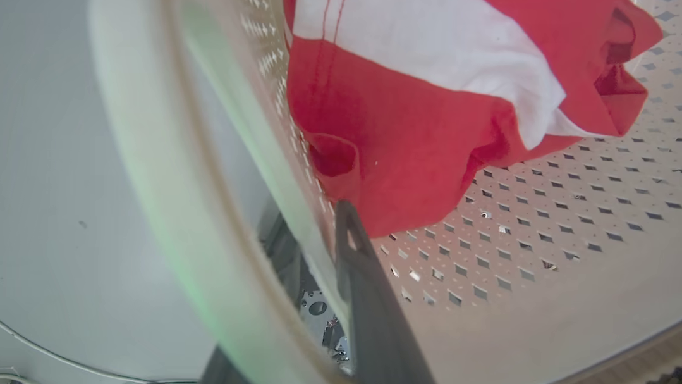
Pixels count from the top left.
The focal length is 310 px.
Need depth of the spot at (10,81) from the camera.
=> 37.4 cm
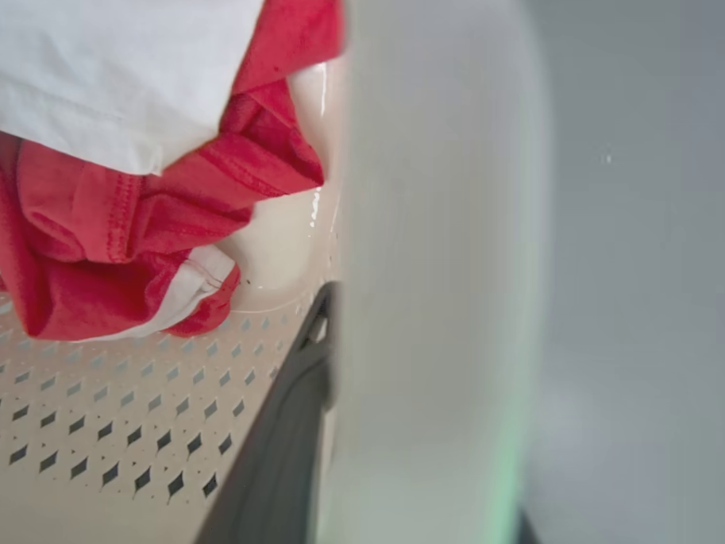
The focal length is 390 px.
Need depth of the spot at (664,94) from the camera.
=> 24.9 cm
